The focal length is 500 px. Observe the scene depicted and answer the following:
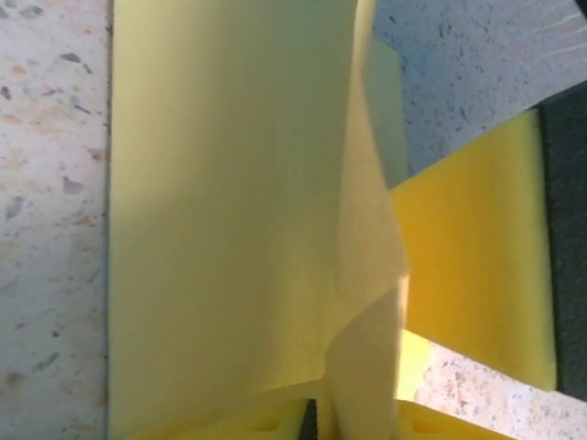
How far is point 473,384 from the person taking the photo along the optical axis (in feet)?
0.54

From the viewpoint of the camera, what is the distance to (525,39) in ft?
0.86

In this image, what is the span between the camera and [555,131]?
0.197 feet

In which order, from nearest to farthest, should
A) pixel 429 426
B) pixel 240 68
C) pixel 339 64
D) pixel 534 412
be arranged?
pixel 429 426
pixel 240 68
pixel 339 64
pixel 534 412

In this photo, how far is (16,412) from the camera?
72 mm

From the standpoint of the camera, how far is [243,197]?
10.8 cm

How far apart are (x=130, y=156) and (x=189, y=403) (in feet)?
0.15

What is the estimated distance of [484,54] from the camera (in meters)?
0.22

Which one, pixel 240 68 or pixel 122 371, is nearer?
pixel 122 371

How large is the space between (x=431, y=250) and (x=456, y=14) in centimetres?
16.5

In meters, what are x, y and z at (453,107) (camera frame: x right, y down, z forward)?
(0.061, -0.043, 0.186)

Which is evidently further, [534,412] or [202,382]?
[534,412]

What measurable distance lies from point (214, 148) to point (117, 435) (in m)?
0.06

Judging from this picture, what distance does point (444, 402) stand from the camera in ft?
0.49

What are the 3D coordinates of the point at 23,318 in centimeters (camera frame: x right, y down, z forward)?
(-3.9, 1.4, 7.5)

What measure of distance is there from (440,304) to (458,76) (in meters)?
0.15

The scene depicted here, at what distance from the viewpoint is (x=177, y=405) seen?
8.9 cm

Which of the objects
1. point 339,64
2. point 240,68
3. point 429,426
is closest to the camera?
point 429,426

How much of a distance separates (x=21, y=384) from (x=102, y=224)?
0.088 feet

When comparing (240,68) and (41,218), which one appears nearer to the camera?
(41,218)

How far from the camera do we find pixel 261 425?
78 millimetres

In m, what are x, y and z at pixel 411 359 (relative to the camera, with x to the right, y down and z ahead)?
(0.034, 0.040, 0.139)

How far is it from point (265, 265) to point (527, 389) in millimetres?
145
